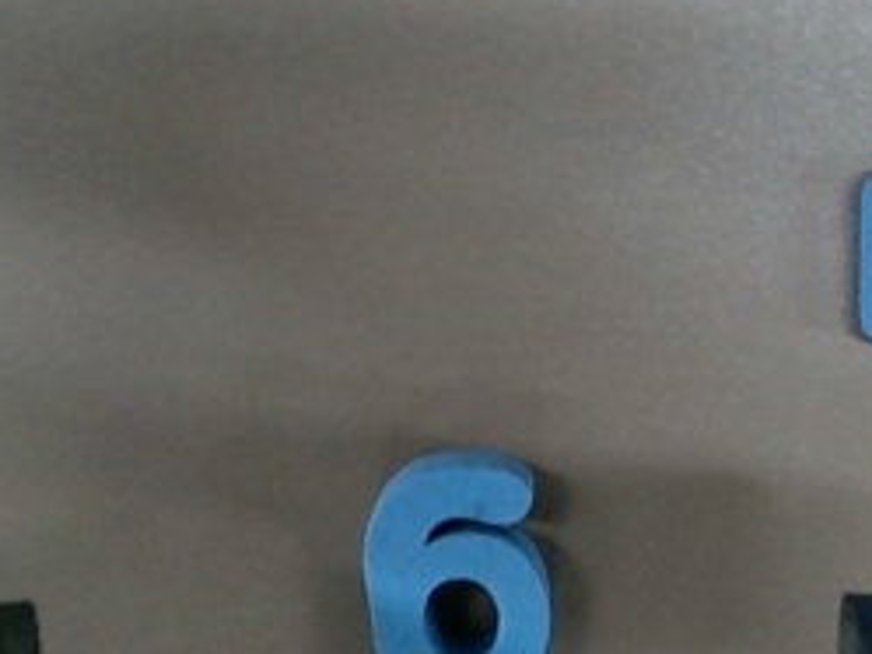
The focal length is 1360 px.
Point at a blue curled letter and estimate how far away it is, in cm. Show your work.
Pixel: (443, 540)
Edge pixels: (370, 593), (543, 567)
Size in the image = √((543 − 370)² + (593 − 567)²) = 175 px
Physical size ≈ 2.3 cm
Distance from the camera = focal length × physical size ÷ size in the image = 1360 × 2.3 ÷ 175 = 17.9 cm
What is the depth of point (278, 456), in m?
0.182
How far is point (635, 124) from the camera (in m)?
0.179
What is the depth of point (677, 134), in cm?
18.0
